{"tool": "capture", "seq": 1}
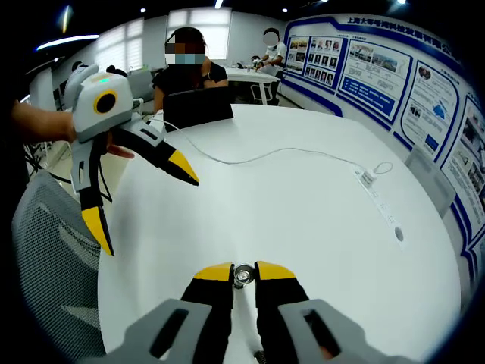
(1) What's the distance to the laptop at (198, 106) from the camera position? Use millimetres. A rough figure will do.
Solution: 412 millimetres.
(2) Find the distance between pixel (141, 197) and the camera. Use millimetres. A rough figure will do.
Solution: 244 millimetres.
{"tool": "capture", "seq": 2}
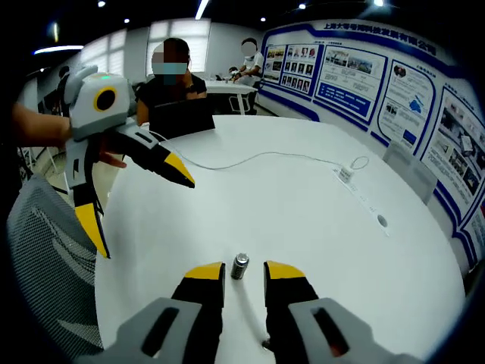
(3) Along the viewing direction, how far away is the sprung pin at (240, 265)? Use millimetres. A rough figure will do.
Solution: 149 millimetres.
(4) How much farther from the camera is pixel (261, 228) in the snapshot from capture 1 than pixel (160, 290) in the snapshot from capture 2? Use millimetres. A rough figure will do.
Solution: 84 millimetres.
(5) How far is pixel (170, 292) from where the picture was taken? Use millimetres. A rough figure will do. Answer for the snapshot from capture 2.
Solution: 151 millimetres.
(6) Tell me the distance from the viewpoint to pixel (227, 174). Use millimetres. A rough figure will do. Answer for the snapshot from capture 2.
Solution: 345 millimetres.
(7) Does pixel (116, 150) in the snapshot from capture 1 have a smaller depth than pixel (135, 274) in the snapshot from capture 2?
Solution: No.
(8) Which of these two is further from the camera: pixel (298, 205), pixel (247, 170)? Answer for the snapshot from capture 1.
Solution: Pixel (247, 170).
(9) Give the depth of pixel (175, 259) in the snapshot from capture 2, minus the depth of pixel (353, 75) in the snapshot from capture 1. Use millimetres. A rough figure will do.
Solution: -1353 millimetres.
